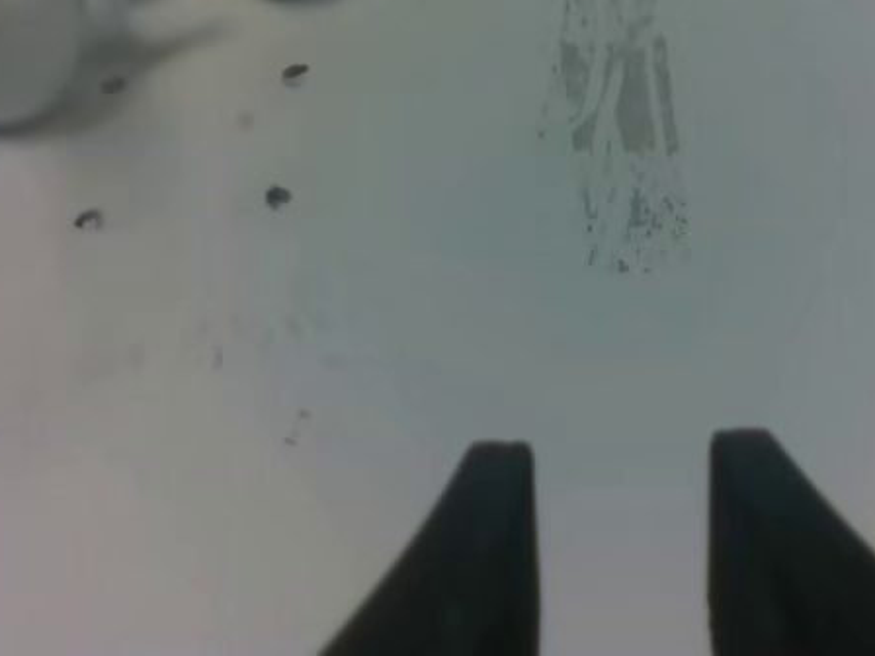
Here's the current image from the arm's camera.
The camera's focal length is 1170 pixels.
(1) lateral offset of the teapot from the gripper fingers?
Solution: left 22.1 cm
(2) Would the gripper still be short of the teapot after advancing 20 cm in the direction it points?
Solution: yes
